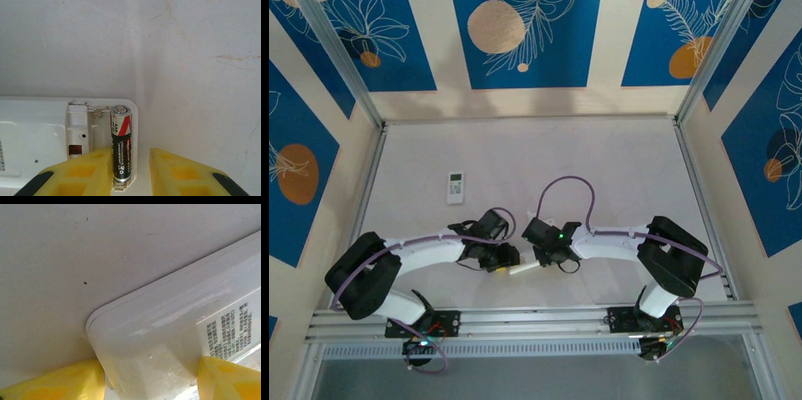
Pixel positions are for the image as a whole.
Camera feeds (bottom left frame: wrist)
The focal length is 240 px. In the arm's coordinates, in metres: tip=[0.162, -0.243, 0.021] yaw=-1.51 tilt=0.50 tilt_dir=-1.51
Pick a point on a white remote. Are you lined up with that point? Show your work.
White remote: pixel (213, 316)
Spot straight below the gripper: (150, 369)
Error right in the picture ≈ 0.020 m
Error up in the picture ≈ 0.023 m
Picture right, in the arm's axes = (cos(yaw), sin(yaw)) = (cos(-1.51), sin(-1.51)) = (0.061, -0.998)
Picture up, in the arm's axes = (-sin(yaw), cos(yaw)) = (0.998, 0.061)
Move = error right × picture right + error up × picture up = 0.020 × (0.061, -0.998) + 0.023 × (0.998, 0.061) = (0.024, -0.019) m
New position = tip + move = (0.162, -0.243) + (0.024, -0.019) = (0.186, -0.262) m
Length of the move = √(0.024² + (-0.019)²) = 0.031 m
Lined up (within 0.02 m)? 0.031 ≥ 0.02, so no
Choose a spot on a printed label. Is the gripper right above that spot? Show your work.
Printed label: pixel (229, 331)
Spot straight below the gripper: (150, 369)
Error right in the picture ≈ 0.029 m
Error up in the picture ≈ 0.013 m
Picture right, in the arm's axes = (cos(yaw), sin(yaw)) = (cos(-1.51), sin(-1.51)) = (0.061, -0.998)
Picture up, in the arm's axes = (-sin(yaw), cos(yaw)) = (0.998, 0.061)
Move = error right × picture right + error up × picture up = 0.029 × (0.061, -0.998) + 0.013 × (0.998, 0.061) = (0.015, -0.028) m
New position = tip + move = (0.162, -0.243) + (0.015, -0.028) = (0.177, -0.271) m
Length of the move = √(0.015² + (-0.028)²) = 0.032 m
Lined up (within 0.02 m)? 0.032 ≥ 0.02, so no
